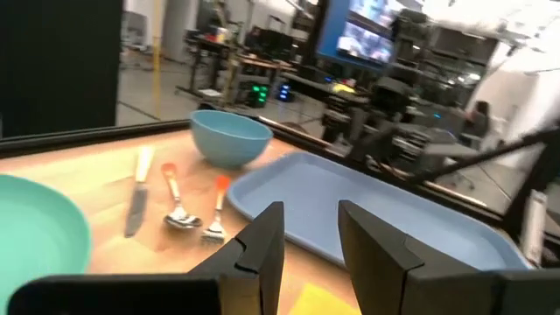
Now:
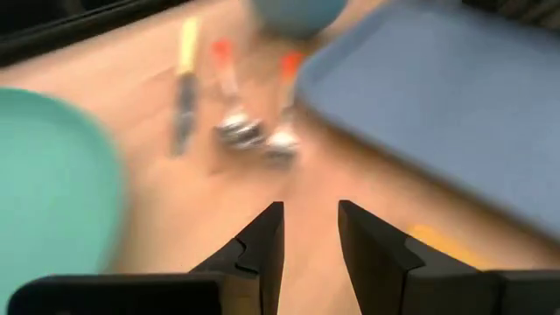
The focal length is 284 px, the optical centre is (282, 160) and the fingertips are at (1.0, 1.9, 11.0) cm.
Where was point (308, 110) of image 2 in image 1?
[236, 212]
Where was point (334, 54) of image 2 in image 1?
[257, 179]
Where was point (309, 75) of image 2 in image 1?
[237, 190]
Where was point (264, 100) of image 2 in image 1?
[200, 204]
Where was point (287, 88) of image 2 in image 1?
[218, 198]
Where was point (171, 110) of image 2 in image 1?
[128, 205]
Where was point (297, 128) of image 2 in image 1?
[224, 223]
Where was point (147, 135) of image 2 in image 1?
[108, 218]
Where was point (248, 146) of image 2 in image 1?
[189, 232]
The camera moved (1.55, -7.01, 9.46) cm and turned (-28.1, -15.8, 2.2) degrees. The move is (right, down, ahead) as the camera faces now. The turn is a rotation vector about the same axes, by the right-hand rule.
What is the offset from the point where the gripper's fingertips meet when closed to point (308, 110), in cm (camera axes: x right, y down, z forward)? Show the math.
Same point in image 1: (236, 212)
Lens distortion: small
With the camera's turn undone = (236, 212) rotated by (28.1, 15.8, -2.2) degrees = (316, 69)
Shift in y = 69 − 110 = -41 px
Pixels from centre = 69 − 160 = -91 px
Depth = (focal length × move down − pixels from centre × move ahead) ÷ shift = (284 × (-7.01) − (-91) × 9.46) ÷ (-41) = (-1990.84 − (-860.86)) ÷ (-41) = -1129.98 ÷ (-41) = 27.6 cm
Right of the camera = (x − centre x) × depth ÷ focal length = (308 − 282) × 27.6 ÷ 284 = 2.5 cm
Down from the camera = (y − centre y) × depth ÷ focal length = (110 − 160) × 27.6 ÷ 284 = -4.9 cm
Offset = (right, down, depth) − fingertips = (2.5, -4.9, 27.6) − (1.0, 1.9, 11.0) = (1.5, -6.8, 16.6) cm
Would closing now pinch that exact spot? no
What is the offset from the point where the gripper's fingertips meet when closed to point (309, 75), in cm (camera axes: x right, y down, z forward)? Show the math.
Same point in image 1: (237, 190)
Lens distortion: small
With the camera's turn undone = (237, 190) rotated by (28.1, 15.8, -2.2) degrees = (315, 44)
Shift in y = 44 − 75 = -31 px
Pixels from centre = 44 − 160 = -116 px
Depth = (focal length × move down − pixels from centre × move ahead) ÷ shift = (284 × (-7.01) − (-116) × 9.46) ÷ (-31) = (-1990.84 − (-1097.36)) ÷ (-31) = -893.48 ÷ (-31) = 28.8 cm
Right of the camera = (x − centre x) × depth ÷ focal length = (309 − 282) × 28.8 ÷ 284 = 2.7 cm
Down from the camera = (y − centre y) × depth ÷ focal length = (75 − 160) × 28.8 ÷ 284 = -8.6 cm
Offset = (right, down, depth) − fingertips = (2.7, -8.6, 28.8) − (1.0, 1.9, 11.0) = (1.7, -10.5, 17.8) cm
Would closing now pinch that exact spot? no
